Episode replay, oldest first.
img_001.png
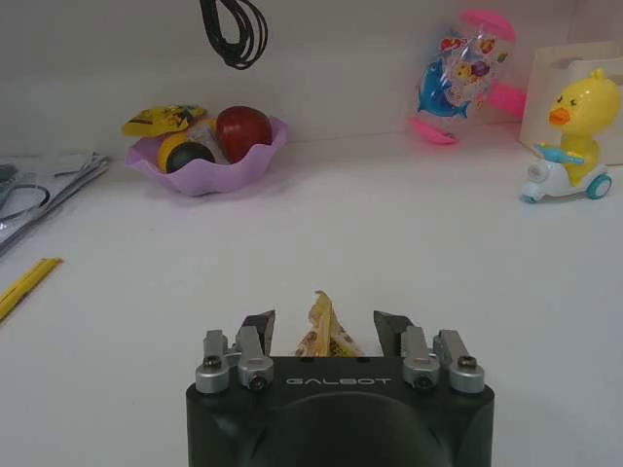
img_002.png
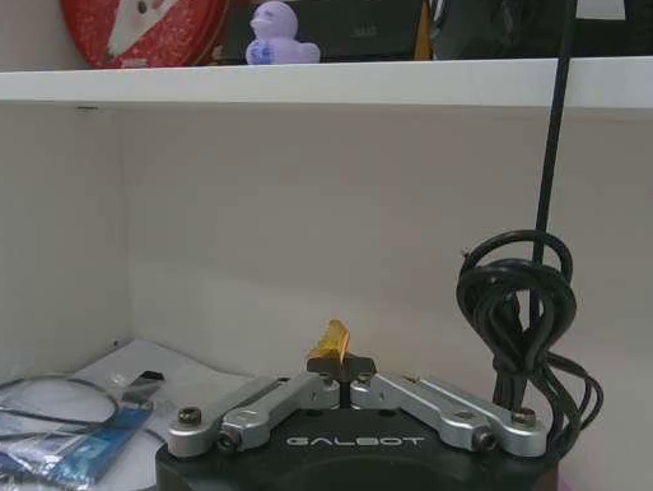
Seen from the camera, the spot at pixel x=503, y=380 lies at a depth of 0.21 m.
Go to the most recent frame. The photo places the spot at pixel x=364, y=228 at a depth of 0.51 m.
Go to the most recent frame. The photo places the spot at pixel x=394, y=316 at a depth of 0.52 m.
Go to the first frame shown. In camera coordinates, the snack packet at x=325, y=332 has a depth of 0.21 m.
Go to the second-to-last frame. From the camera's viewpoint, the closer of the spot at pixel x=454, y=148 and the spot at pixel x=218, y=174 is the spot at pixel x=218, y=174.
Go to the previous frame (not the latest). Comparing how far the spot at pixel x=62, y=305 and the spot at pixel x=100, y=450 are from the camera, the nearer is the spot at pixel x=100, y=450.
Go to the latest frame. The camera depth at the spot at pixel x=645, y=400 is 0.44 m.
